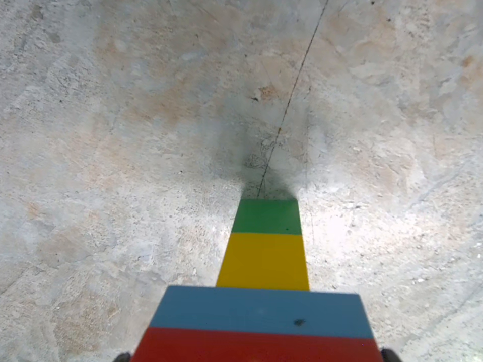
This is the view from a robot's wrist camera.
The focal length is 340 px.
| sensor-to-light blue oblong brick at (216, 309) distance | 10cm |
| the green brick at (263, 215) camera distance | 17cm |
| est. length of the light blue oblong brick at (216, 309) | 6cm |
